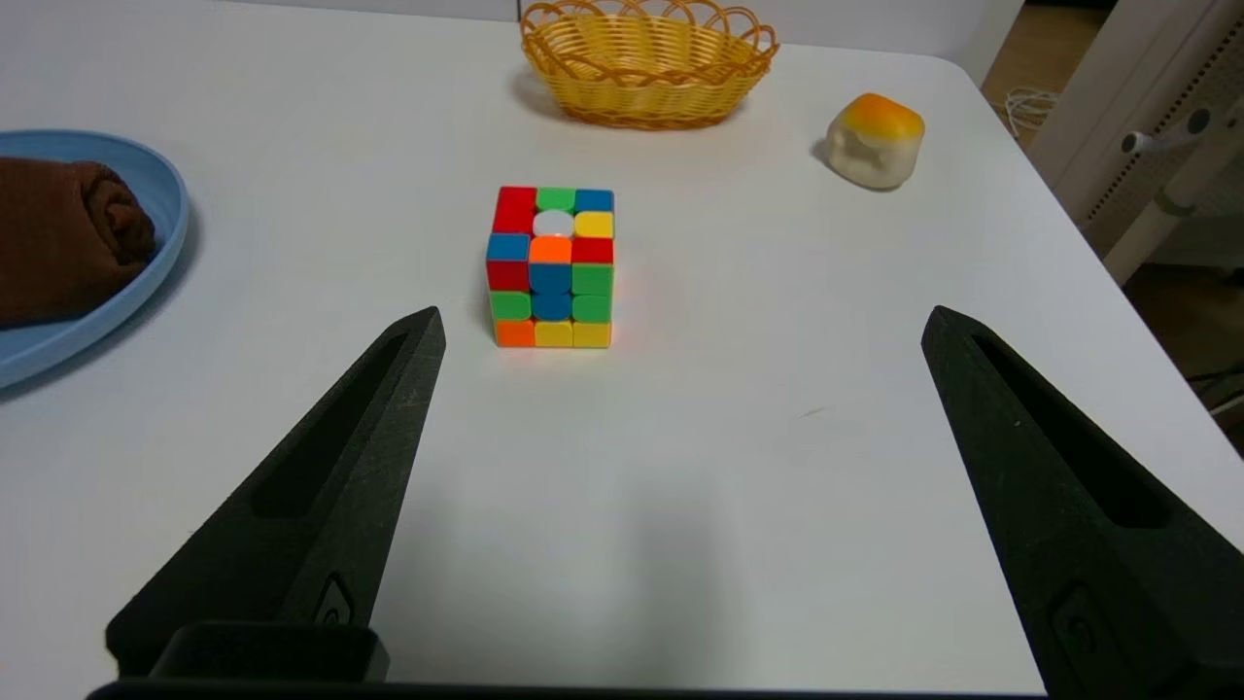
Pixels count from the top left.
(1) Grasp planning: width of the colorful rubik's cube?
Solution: It measures about 5.5 cm.
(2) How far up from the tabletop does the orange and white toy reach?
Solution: I'd say 4.8 cm.
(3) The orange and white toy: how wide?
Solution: Something like 5.9 cm.
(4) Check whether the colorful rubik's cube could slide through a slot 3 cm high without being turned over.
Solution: no
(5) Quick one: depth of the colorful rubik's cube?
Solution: That's 27.6 cm.
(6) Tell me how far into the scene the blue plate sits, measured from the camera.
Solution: About 26.0 cm.
